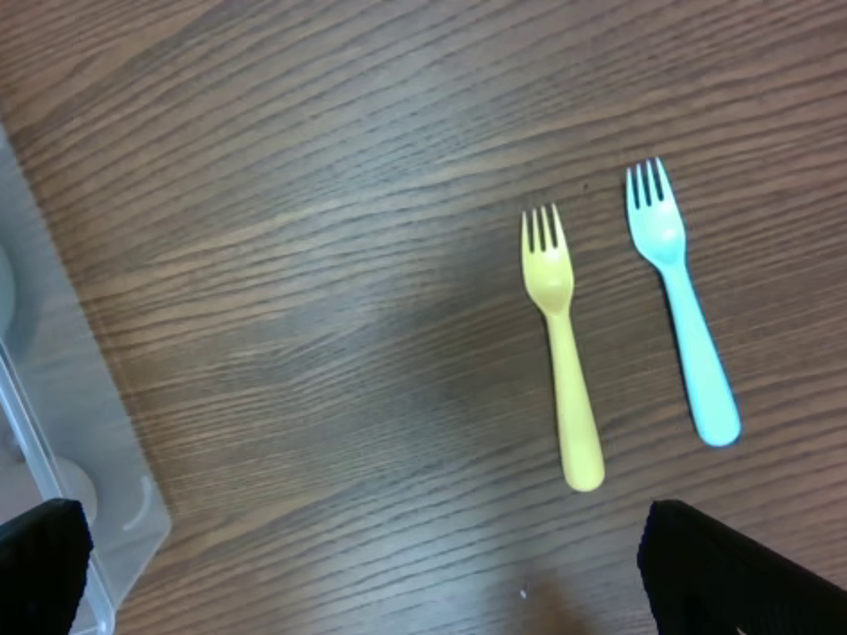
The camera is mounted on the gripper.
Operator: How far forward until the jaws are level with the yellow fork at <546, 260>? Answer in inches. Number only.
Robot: 8.8
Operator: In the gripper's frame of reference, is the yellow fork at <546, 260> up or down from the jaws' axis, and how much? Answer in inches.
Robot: down: 1.1
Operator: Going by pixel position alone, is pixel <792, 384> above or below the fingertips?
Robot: above
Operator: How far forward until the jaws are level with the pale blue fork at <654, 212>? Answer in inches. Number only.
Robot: 8.8
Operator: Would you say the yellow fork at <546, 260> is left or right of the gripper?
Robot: right
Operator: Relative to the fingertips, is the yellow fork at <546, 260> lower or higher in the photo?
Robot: higher
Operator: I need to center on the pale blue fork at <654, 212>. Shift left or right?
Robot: right
